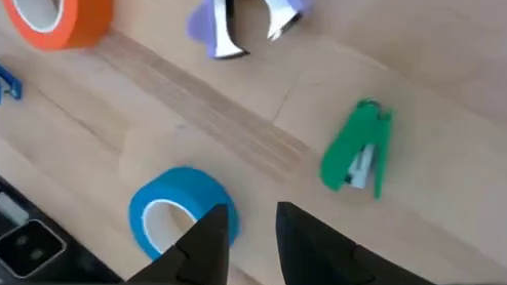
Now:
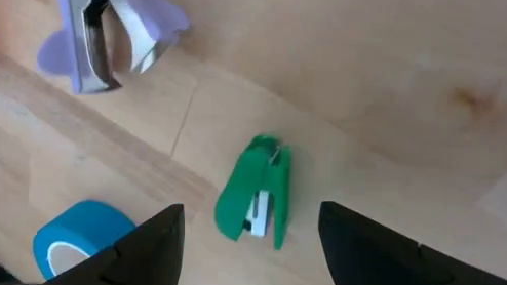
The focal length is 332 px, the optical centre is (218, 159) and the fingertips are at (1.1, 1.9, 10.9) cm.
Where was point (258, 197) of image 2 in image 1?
[363, 150]
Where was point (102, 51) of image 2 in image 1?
[231, 26]
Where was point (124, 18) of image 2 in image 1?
out of view
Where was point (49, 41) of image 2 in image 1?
[195, 12]
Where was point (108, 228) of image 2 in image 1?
[203, 187]
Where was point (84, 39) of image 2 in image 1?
[223, 12]
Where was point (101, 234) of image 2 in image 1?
[198, 192]
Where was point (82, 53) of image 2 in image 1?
[220, 24]
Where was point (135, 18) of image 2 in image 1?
out of view
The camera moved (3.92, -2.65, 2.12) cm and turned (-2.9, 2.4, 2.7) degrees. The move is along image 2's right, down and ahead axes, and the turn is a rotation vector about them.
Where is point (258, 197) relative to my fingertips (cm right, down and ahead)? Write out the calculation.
Same point in image 1: (363, 150)
Lens distortion: small
Corrected for the turn = (363, 150) rotated by (2.9, -2.4, -2.7) degrees = (346, 127)
Disparity in x = 346 − 258 = 88 px
Pixels from centre = 346 − 218 = 128 px
Depth = (focal length × move right − pixels from centre × move ahead) ÷ disparity = (332 × 3.92 − 128 × 2.12) ÷ 88 = (1301.44 − 271.36) ÷ 88 = 1030.08 ÷ 88 = 11.7 cm
Right of the camera = (x − centre x) × depth ÷ focal length = (258 − 218) × 11.7 ÷ 332 = 1.4 cm
Down from the camera = (y − centre y) × depth ÷ focal length = (197 − 159) × 11.7 ÷ 332 = 1.3 cm
Offset = (right, down, depth) − fingertips = (1.4, 1.3, 11.7) − (1.1, 1.9, 10.9) = (0.3, -0.6, 0.8) cm
Would the fingertips close on that exact spot? maybe
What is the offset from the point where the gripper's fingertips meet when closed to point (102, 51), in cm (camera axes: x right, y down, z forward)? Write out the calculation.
Same point in image 1: (231, 26)
Lens distortion: small
Corrected for the turn = (231, 26) rotated by (2.9, -2.4, -2.7) degrees = (210, 6)
Disparity in x = 210 − 102 = 108 px
Pixels from centre = 210 − 218 = -8 px
Depth = (focal length × move right − pixels from centre × move ahead) ÷ disparity = (332 × 3.92 − (-8) × 2.12) ÷ 108 = (1301.44 − (-16.96)) ÷ 108 = 1318.4 ÷ 108 = 12.2 cm
Right of the camera = (x − centre x) × depth ÷ focal length = (102 − 218) × 12.2 ÷ 332 = -4.3 cm
Down from the camera = (y − centre y) × depth ÷ focal length = (51 − 159) × 12.2 ÷ 332 = -4.0 cm
Offset = (right, down, depth) − fingertips = (-4.3, -4.0, 12.2) − (1.1, 1.9, 10.9) = (-5.4, -5.9, 1.3) cm
Would the fingertips close on that exact spot? no
